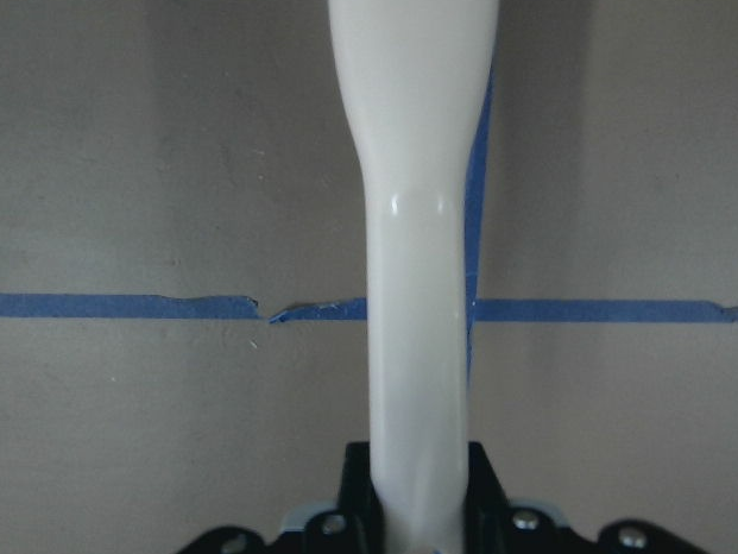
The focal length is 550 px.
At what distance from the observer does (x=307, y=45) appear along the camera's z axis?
0.193 meters

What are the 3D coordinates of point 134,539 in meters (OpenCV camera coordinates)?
(-0.109, 0.122, 0.257)

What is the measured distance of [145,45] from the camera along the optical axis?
0.632 ft

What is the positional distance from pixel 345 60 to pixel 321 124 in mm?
79

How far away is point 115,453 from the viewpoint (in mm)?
242

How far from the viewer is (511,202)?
0.210 metres

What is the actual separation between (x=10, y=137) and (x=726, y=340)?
0.294 m

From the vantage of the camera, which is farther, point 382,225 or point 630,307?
point 630,307

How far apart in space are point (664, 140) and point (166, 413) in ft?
0.748

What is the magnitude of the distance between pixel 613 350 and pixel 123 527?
0.766 feet

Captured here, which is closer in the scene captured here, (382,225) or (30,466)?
(382,225)

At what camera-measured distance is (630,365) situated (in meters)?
0.232

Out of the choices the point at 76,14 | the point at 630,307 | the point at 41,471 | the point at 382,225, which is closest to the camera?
the point at 382,225

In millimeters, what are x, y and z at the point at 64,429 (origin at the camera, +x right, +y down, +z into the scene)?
(-131, 66, 239)

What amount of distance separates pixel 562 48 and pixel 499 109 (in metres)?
0.030

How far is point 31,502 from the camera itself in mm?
250

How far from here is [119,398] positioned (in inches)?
9.23

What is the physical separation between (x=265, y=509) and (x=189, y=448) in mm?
45

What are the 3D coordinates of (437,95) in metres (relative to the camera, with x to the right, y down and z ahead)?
(0.015, -0.040, 0.119)

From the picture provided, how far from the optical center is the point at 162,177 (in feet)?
0.678

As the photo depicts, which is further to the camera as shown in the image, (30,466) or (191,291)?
(30,466)

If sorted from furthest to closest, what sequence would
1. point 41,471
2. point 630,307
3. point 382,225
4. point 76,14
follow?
1. point 41,471
2. point 630,307
3. point 76,14
4. point 382,225

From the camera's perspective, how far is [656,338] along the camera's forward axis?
0.750 feet
